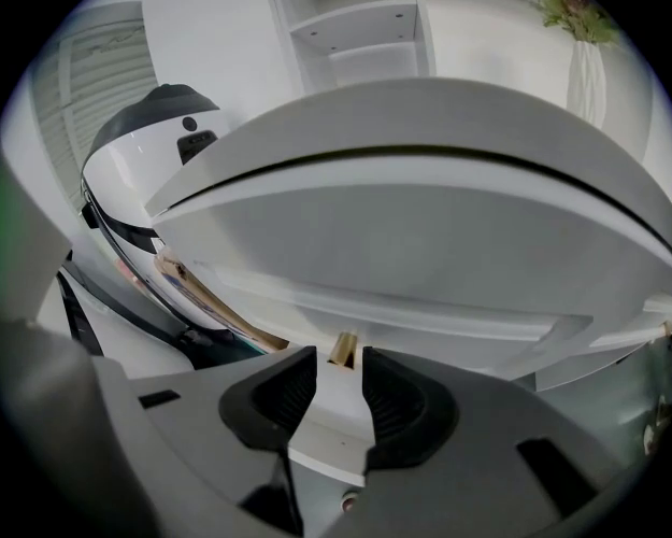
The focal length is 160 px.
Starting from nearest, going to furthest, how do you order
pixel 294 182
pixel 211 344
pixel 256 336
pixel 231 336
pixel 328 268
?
1. pixel 294 182
2. pixel 328 268
3. pixel 256 336
4. pixel 231 336
5. pixel 211 344

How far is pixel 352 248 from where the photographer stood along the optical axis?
6.2 cm

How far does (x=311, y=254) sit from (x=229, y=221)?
0.156 ft

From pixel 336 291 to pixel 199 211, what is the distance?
95 mm

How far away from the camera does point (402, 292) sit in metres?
0.069

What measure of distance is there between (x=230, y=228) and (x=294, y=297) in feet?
0.187

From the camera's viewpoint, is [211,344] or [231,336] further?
[211,344]

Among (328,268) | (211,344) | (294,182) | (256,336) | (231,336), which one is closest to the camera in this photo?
(294,182)

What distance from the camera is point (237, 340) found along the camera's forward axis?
63.7cm

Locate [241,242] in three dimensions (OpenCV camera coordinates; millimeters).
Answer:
(-53, -15, 83)

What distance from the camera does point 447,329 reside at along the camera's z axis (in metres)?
0.077

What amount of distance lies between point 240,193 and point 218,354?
3.620 ft

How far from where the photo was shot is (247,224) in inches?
2.79

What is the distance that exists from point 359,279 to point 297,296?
0.050m

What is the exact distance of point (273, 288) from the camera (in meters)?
0.107

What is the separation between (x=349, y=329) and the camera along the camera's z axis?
4.29 inches

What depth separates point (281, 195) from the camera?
2.16 inches

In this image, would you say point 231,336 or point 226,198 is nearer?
point 226,198

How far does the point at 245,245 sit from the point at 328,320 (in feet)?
0.234

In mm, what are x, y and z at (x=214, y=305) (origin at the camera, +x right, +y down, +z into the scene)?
(-183, 54, 210)

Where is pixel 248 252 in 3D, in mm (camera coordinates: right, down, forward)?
(-50, -10, 87)

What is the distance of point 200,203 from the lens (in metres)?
0.074

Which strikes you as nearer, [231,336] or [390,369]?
[390,369]
